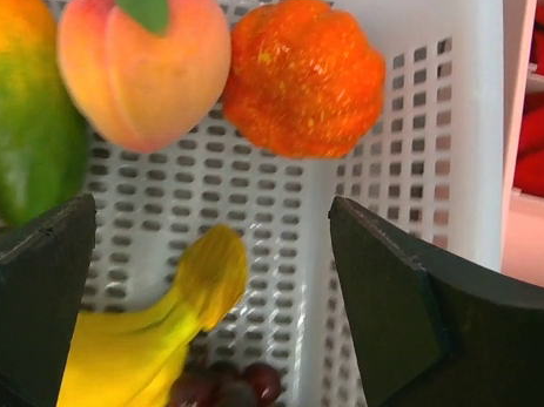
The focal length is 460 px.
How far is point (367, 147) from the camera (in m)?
0.237
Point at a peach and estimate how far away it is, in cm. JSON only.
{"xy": [145, 83], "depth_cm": 17.5}
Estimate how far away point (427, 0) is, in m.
0.199
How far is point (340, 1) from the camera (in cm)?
22.5
